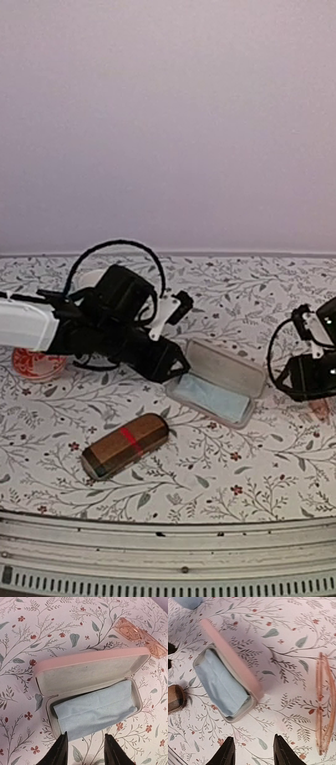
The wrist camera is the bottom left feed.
Teleop here, how wide is the folded pale blue cloth near column 95, row 710 so I can set the jaws, in centimetres? Use a full sentence. The breadth of the folded pale blue cloth near column 95, row 710 is about 6.0 cm.
How much distance lies between the folded pale blue cloth near column 95, row 710 and the floral-print tablecloth near column 6, row 649, point to point, in centimetres? Use a full sentence. The straight-line distance between the folded pale blue cloth near column 95, row 710 and the floral-print tablecloth near column 6, row 649 is 19.1 cm.
What distance separates the oblong pink hard-shell case near column 90, row 667 from the camera, in centimetres? Use a full sentence. From the viewpoint of this photo, the oblong pink hard-shell case near column 90, row 667 is 13.8 cm away.
